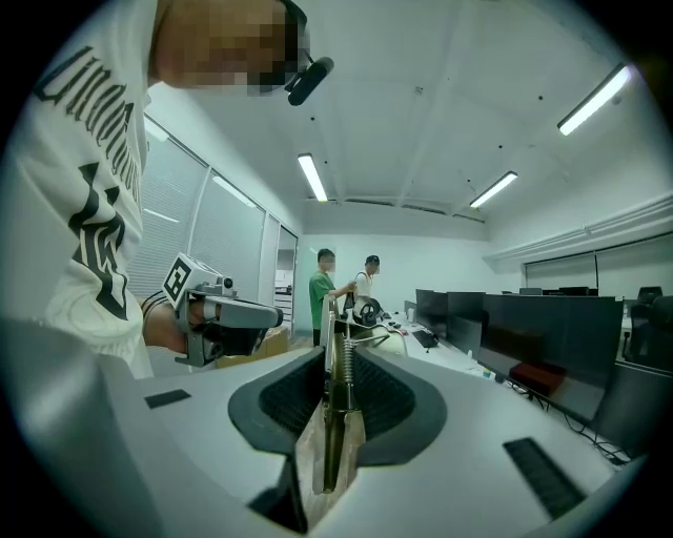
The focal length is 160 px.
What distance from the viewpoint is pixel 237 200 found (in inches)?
67.75

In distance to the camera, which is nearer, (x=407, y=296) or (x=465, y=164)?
(x=465, y=164)

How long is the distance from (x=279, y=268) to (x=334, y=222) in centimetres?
179.3

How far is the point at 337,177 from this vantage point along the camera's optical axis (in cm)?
306.7

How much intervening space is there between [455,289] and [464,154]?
9.412ft

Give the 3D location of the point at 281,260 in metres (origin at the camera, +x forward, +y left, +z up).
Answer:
(3.342, 1.253, 0.193)

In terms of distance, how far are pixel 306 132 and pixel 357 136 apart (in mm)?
846

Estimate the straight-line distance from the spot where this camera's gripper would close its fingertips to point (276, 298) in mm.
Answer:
3710

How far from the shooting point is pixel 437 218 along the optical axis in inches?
144.16

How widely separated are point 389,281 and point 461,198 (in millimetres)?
2767

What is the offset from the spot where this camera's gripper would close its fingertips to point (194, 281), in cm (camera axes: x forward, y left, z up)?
(6.8, 19.3, 3.6)

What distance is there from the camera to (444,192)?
10.309ft

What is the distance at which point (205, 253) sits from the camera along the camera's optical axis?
133.6 centimetres

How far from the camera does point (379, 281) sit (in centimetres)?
353.5

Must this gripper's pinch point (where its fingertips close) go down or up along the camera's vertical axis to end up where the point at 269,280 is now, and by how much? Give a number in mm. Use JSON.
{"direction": "down", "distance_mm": 136}

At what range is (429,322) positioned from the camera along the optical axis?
1357 millimetres

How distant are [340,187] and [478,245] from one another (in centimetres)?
389.7

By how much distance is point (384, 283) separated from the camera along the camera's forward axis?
3.514 meters

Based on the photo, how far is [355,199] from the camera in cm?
394.2

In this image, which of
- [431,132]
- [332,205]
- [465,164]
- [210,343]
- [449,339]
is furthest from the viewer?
[332,205]

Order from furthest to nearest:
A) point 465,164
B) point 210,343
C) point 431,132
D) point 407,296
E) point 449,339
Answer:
point 407,296
point 465,164
point 431,132
point 449,339
point 210,343

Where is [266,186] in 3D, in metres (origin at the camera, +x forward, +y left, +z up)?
(2.302, 1.183, 1.355)

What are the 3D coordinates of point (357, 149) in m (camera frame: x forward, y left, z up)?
(2.443, -0.328, 2.140)

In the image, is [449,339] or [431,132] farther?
[431,132]

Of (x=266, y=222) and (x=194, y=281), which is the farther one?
(x=266, y=222)

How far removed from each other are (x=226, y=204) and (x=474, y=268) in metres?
5.114

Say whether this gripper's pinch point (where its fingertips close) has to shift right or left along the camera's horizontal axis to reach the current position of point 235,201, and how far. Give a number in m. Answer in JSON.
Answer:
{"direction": "left", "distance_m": 1.283}
